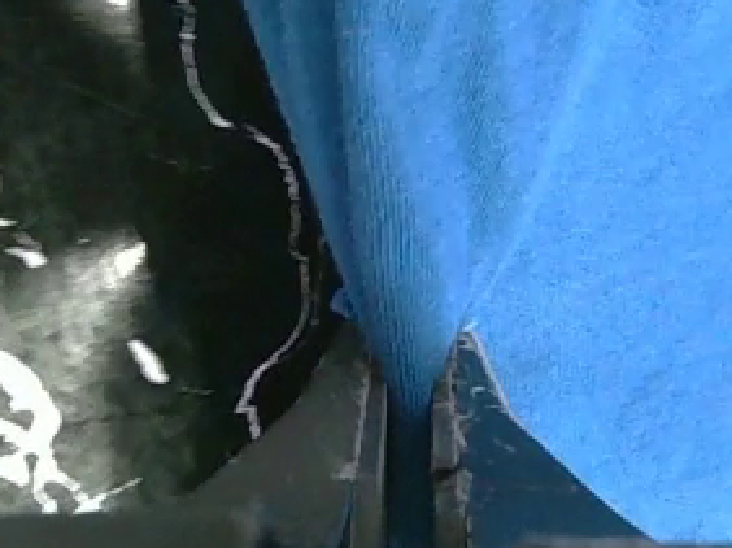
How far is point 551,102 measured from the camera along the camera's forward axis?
140 millimetres

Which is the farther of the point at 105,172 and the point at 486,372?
the point at 105,172

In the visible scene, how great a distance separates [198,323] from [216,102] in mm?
38

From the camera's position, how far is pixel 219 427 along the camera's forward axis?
0.595ft

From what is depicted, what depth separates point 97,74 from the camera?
14.3cm

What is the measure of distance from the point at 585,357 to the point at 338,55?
7.7 centimetres

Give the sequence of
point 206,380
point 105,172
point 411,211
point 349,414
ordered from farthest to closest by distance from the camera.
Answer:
point 206,380
point 105,172
point 411,211
point 349,414

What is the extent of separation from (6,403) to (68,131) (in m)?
0.045

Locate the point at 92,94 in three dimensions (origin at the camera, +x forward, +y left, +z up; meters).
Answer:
(0.144, 0.038, 0.025)

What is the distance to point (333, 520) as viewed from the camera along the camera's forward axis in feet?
0.263

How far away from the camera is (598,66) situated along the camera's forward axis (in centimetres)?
14.5

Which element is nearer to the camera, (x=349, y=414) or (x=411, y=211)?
(x=349, y=414)

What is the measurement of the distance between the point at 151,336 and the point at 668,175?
3.46 inches

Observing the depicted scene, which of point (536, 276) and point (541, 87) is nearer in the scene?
point (541, 87)

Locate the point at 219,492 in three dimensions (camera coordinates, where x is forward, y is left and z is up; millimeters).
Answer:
(86, 12, -18)

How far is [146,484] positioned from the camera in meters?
0.180

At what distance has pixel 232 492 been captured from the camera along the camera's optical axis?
8.5 cm

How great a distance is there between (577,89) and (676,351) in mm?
59

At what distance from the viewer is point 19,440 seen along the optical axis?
0.542 feet

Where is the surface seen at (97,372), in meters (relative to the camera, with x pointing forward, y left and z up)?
(0.165, 0.043, -0.016)

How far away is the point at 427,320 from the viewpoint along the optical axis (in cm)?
12.5

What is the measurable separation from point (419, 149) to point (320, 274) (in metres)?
0.055

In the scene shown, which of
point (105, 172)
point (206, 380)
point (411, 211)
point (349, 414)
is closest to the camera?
point (349, 414)
